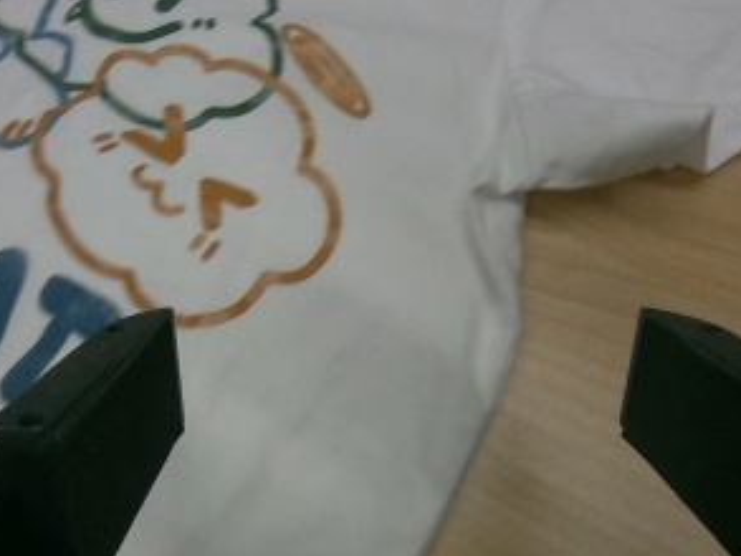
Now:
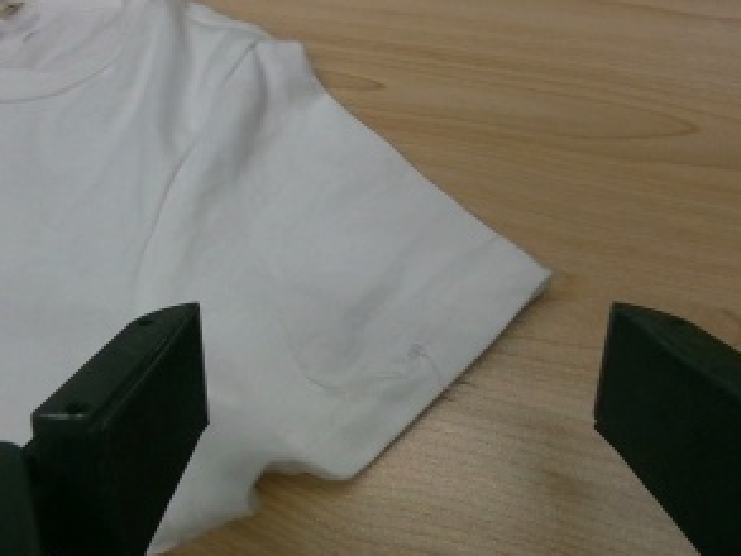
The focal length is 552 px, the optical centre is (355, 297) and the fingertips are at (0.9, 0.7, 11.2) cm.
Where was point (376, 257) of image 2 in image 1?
[704, 33]
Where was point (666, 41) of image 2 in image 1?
out of view
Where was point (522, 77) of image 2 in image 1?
out of view
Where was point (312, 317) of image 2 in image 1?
[654, 65]
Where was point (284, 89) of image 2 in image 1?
out of view
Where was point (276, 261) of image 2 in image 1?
[618, 22]
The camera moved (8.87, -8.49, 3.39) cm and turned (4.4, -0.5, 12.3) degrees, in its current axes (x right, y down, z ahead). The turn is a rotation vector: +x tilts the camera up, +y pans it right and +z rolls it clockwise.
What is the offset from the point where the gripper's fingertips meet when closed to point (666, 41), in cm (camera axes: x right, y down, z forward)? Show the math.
Match in image 1: out of view, so can't triangulate
Depth ≈ 18.1 cm
Right of the camera = (x - centre x) × depth / focal length = (666 - 355) × 18.1 / 552 = 10.2 cm
Down from the camera = (y - centre y) × depth / focal length = (41 - 297) × 18.1 / 552 = -8.4 cm
From the fingertips = (right, down, depth) - fingertips = (10.2, -8.4, 18.1) - (0.9, 0.7, 11.2) = (9.3, -9.1, 6.9) cm
Is that point where the fingertips would close? no
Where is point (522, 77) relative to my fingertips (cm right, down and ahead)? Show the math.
Match in image 1: out of view, so can't triangulate
Depth ≈ 18.3 cm
Right of the camera = (x - centre x) × depth / focal length = (522 - 355) × 18.3 / 552 = 5.5 cm
Down from the camera = (y - centre y) × depth / focal length = (77 - 297) × 18.3 / 552 = -7.3 cm
From the fingertips = (right, down, depth) - fingertips = (5.5, -7.3, 18.3) - (0.9, 0.7, 11.2) = (4.6, -8.0, 7.1) cm
Is that point where the fingertips would close? no
